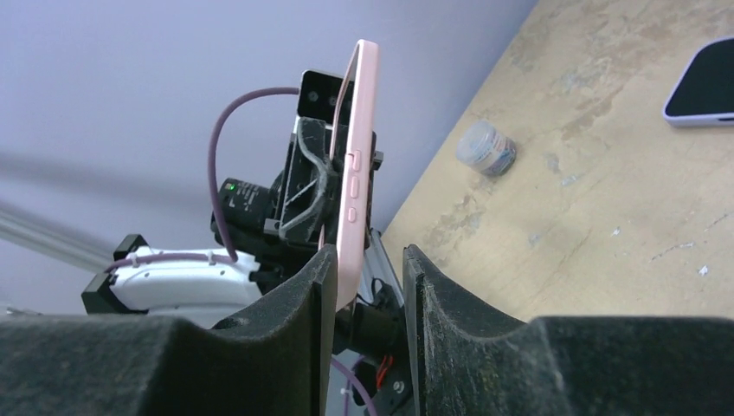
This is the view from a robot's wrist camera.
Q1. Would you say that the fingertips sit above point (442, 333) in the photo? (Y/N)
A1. Y.

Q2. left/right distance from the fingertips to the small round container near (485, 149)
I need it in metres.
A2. 0.138 m right or so.

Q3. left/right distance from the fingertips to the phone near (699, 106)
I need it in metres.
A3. 0.250 m right or so.

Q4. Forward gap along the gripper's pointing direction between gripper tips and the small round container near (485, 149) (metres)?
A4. 0.268 m.

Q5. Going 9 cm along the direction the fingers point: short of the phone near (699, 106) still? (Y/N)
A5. Y

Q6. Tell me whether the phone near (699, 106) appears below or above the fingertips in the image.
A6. In the image, the phone near (699, 106) is above the fingertips.

